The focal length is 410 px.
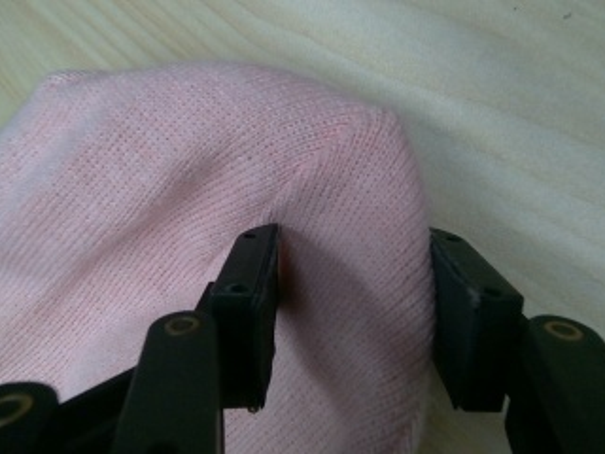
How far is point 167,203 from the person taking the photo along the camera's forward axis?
0.359ft

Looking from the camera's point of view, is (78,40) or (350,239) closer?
(350,239)

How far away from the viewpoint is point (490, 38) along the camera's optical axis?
12.2 cm

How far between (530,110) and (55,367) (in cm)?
15.7

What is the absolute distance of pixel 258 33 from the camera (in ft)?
0.47

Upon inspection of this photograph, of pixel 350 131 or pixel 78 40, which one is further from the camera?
pixel 78 40

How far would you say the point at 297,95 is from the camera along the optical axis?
98 millimetres

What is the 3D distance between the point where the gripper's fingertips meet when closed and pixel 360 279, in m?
0.03

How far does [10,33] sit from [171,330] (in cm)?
17.4

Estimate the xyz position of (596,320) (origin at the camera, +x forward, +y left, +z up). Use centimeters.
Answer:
(11.1, -8.0, -2.6)

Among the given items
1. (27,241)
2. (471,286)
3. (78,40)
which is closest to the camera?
(471,286)

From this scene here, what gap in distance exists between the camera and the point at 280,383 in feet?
0.29

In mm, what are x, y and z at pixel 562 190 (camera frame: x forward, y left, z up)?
(115, -73, 10)

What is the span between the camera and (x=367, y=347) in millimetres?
80

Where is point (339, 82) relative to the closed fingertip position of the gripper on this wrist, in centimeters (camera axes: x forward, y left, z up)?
(2.2, -0.2, 5.4)

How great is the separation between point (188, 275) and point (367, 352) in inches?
1.84

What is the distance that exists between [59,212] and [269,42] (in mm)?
86

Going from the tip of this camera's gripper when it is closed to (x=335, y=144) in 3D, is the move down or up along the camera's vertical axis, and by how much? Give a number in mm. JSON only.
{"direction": "up", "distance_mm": 25}

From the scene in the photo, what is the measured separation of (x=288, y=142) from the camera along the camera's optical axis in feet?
0.32

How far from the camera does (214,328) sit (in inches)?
2.61

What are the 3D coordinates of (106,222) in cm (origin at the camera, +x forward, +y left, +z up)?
(11.0, 5.2, 0.1)

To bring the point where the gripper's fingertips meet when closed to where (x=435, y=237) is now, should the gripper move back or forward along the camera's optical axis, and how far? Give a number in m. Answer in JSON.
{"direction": "back", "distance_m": 0.025}

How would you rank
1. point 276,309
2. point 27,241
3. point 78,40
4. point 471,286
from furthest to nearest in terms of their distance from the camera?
point 78,40
point 27,241
point 276,309
point 471,286

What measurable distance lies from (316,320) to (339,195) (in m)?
0.03

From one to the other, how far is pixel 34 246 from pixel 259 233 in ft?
0.24

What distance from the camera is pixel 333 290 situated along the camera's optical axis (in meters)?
0.08

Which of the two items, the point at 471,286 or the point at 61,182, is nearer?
the point at 471,286
